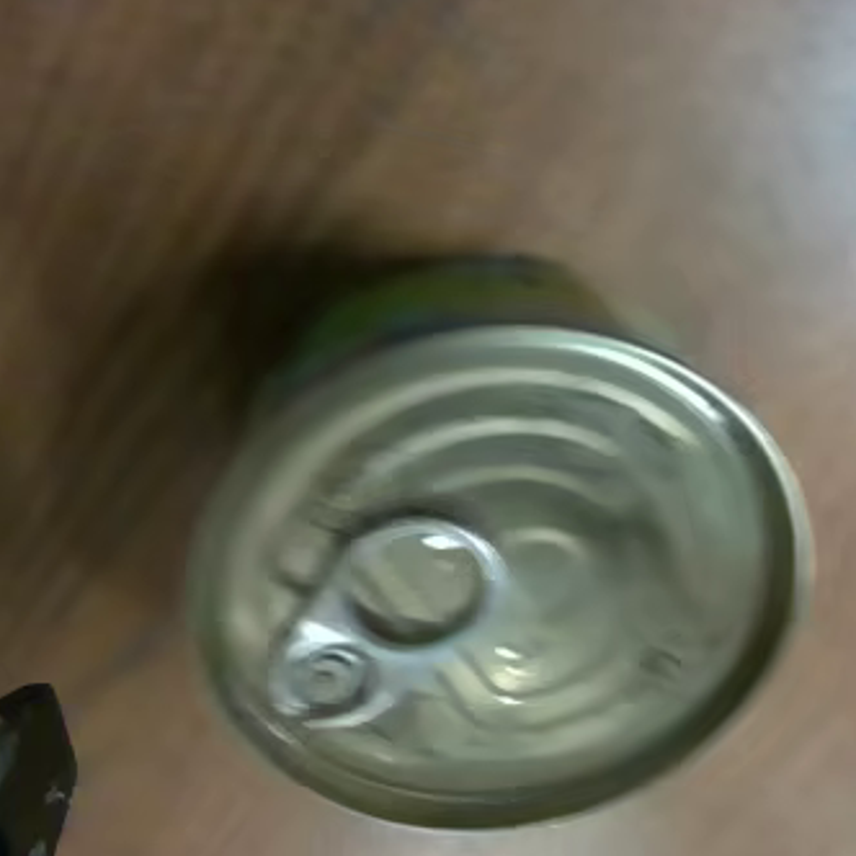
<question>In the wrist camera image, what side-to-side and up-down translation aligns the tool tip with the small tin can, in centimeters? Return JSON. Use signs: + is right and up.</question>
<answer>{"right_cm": -0.1, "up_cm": 1.2}</answer>
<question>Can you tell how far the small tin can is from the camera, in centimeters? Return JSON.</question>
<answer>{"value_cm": 10.4}</answer>
